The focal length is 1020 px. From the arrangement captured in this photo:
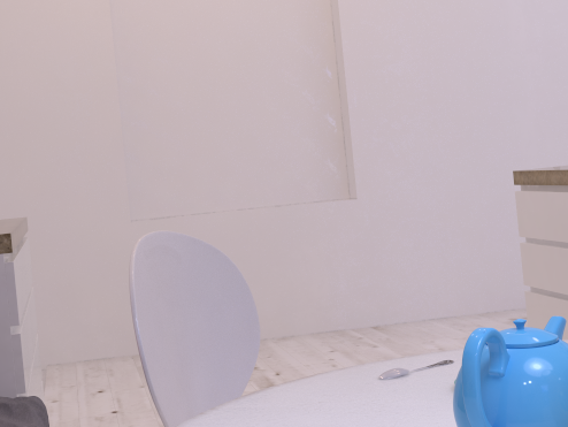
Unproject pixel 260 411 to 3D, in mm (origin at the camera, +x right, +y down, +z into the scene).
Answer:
(-32, 255, 1333)

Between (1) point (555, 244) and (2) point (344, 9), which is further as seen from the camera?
(2) point (344, 9)

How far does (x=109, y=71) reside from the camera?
528 cm

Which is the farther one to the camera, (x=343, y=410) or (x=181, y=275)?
(x=181, y=275)

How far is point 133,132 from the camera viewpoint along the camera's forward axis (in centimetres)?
545

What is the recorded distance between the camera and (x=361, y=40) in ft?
18.2

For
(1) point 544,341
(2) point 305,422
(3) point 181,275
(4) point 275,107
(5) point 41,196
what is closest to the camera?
(1) point 544,341

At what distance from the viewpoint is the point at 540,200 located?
3.17 m

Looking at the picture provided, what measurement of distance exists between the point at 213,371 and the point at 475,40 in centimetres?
416

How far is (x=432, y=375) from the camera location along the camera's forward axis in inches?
57.6

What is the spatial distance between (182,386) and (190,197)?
147 inches

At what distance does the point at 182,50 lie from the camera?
549cm

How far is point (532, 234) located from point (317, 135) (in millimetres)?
2535

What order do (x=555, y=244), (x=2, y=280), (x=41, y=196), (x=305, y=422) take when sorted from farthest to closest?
(x=41, y=196)
(x=555, y=244)
(x=2, y=280)
(x=305, y=422)

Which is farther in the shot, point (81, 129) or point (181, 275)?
point (81, 129)

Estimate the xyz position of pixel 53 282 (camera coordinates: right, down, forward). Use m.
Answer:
(-1.20, 0.36, 5.25)

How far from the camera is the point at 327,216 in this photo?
5.55 metres

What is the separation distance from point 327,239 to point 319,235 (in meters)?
0.05

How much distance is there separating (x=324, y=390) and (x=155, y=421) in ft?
8.55

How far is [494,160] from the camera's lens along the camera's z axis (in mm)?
5748

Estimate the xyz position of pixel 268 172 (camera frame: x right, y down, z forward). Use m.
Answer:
(-0.09, -0.23, 5.62)

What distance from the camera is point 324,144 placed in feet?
18.6

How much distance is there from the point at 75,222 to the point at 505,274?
7.80 ft
